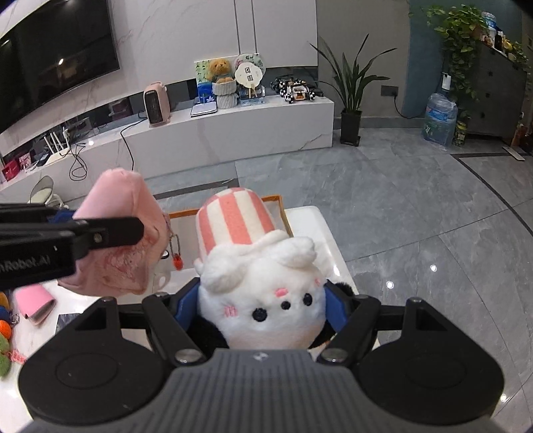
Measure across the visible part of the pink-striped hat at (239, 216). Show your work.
Real size ≈ 4.2 cm
Endpoints: (196, 231), (266, 207)
Size in pixels = √((266 − 196)² + (231 − 207)²) = 74 px
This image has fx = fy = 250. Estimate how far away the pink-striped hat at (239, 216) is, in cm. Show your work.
Depth = focal length × real size ÷ size in pixels = 250 × 4.2 ÷ 74 = 14.2 cm
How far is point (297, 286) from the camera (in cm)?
11.5
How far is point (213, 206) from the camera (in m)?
0.139
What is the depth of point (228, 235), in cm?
12.7
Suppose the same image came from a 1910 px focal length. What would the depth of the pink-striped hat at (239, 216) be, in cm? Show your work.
Depth = focal length × real size ÷ size in pixels = 1910 × 4.2 ÷ 74 = 108.4 cm
